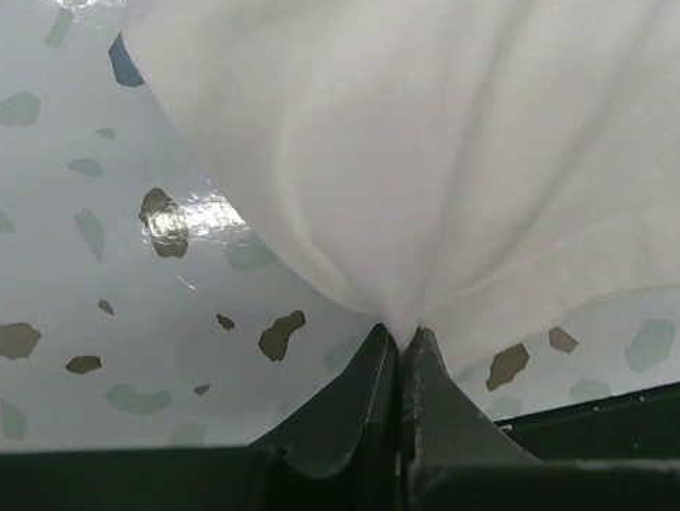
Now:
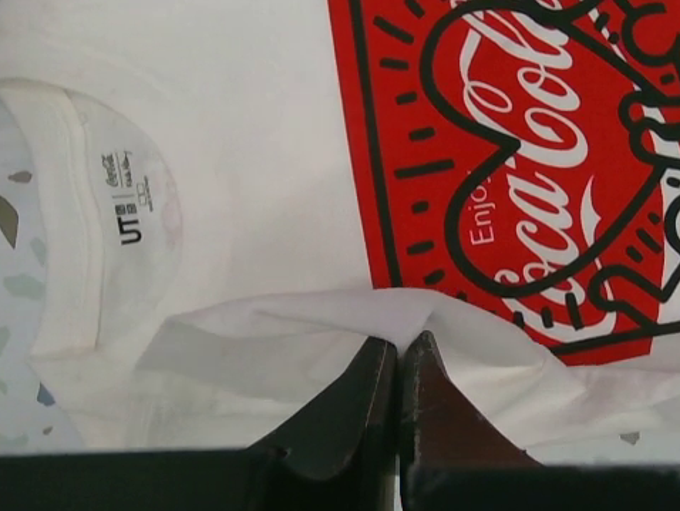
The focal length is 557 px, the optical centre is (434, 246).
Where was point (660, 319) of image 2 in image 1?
out of view
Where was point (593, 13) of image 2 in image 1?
out of view
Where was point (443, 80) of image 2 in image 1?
out of view
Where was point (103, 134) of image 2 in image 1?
out of view
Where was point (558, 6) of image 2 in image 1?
out of view
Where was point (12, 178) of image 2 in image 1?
out of view
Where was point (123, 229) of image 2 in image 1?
out of view
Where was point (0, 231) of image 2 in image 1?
out of view
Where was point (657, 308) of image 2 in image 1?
out of view
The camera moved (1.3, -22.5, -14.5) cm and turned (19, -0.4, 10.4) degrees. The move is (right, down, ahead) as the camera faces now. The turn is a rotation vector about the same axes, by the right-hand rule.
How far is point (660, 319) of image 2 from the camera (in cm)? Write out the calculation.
Same point in image 1: out of view, so can't triangulate
Depth ≈ 32.8 cm
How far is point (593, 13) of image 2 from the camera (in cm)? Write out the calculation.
Same point in image 1: out of view, so can't triangulate
Depth ≈ 32.7 cm
